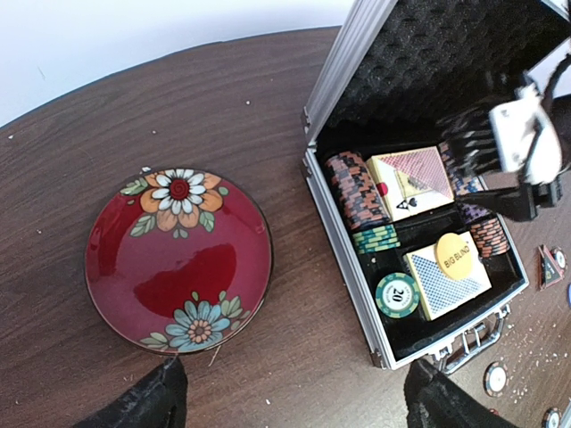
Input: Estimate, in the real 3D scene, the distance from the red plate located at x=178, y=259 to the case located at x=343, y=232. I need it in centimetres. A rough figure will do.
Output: ~14 centimetres
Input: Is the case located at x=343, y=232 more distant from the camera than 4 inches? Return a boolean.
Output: True
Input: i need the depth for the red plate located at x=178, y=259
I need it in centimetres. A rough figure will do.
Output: ~23 centimetres
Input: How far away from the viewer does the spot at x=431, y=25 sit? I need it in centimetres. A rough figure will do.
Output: ~16 centimetres
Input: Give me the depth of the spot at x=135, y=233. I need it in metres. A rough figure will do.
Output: ~0.23 metres
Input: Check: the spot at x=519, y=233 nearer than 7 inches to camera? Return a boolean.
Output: False
